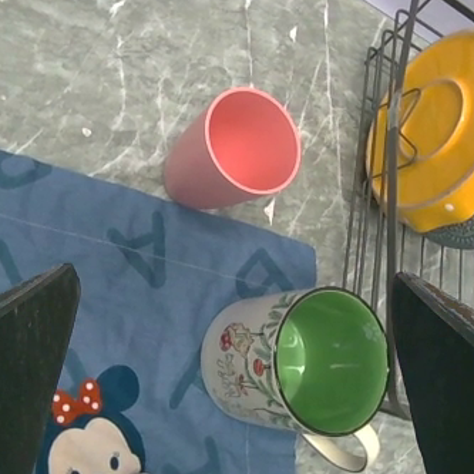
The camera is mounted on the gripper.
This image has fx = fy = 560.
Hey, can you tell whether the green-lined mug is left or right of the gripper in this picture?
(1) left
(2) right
(2)
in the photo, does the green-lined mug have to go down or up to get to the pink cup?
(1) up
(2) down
(1)
